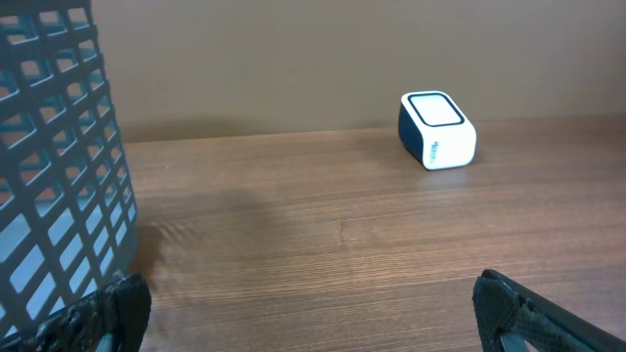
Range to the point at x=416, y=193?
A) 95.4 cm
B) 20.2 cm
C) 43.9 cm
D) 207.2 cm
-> C)
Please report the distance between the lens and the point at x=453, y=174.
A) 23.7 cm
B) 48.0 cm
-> B)
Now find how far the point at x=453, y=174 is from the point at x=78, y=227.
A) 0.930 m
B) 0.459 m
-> B)
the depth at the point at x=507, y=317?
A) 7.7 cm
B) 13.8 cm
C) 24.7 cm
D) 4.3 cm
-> A)
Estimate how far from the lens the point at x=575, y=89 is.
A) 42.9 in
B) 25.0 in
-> B)
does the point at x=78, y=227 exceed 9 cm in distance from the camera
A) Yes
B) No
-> A)
